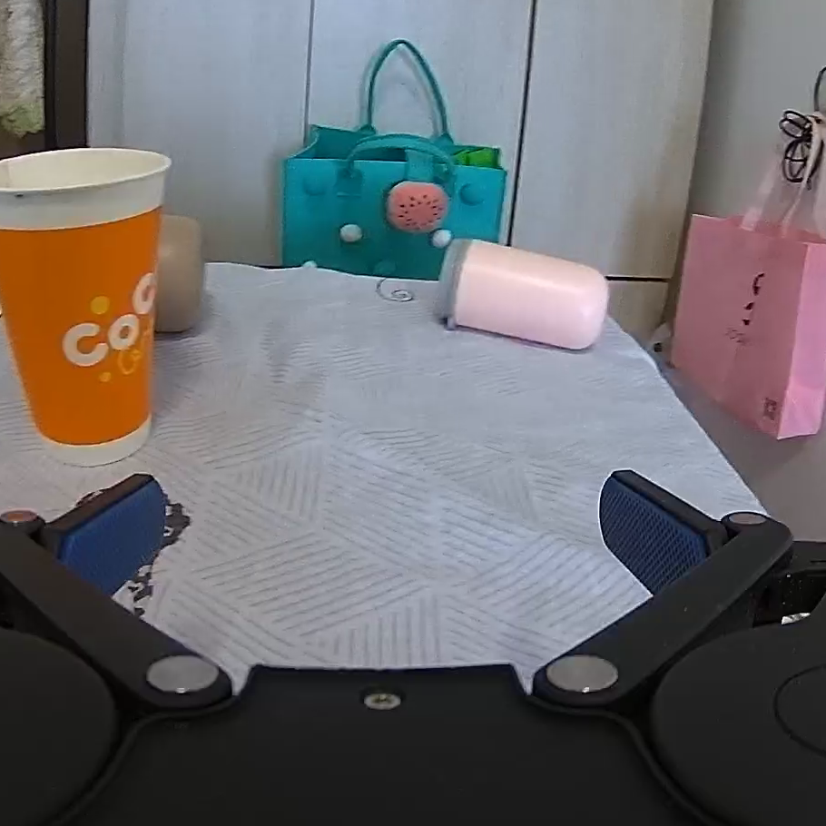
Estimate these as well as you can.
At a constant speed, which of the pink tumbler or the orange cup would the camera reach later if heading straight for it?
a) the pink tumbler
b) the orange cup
a
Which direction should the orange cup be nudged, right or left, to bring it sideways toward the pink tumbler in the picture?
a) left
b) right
b
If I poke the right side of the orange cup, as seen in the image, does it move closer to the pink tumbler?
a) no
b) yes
a
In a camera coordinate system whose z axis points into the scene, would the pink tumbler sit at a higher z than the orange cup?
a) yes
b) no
a
